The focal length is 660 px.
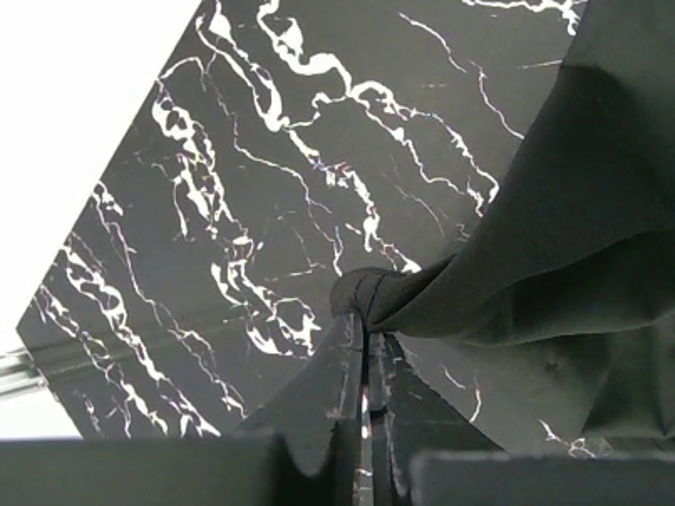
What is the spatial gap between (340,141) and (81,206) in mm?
251

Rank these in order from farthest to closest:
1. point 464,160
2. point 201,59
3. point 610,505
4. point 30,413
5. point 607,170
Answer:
point 30,413
point 201,59
point 464,160
point 607,170
point 610,505

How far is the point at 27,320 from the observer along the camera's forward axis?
59.2 centimetres

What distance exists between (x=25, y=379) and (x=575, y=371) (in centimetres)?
50.0

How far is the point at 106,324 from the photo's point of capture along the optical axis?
1.750 feet

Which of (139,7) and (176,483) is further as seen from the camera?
(139,7)

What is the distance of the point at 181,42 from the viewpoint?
18.16 inches

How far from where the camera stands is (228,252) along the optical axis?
0.455 metres

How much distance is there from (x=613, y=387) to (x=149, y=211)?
1.122ft

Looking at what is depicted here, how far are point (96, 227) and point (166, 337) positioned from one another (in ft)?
0.361

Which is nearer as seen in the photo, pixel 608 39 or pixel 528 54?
pixel 608 39

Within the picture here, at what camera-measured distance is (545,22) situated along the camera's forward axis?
32.4cm

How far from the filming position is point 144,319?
20.00 inches

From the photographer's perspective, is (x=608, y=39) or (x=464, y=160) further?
(x=464, y=160)

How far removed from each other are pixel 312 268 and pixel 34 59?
0.687 ft

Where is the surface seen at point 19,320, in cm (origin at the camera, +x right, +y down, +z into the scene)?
(-28.4, 6.1, 59.9)

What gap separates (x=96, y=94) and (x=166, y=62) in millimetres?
53

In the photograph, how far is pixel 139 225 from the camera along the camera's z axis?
19.72 inches

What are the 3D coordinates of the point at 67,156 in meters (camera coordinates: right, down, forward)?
(-0.194, -0.070, 0.483)

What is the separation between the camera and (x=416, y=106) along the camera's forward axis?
367 mm

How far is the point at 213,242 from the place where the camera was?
1.514 ft

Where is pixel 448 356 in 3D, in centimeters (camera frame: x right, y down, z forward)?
(6.3, 5.9, 37.0)

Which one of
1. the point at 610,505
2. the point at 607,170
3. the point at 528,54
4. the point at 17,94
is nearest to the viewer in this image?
the point at 610,505
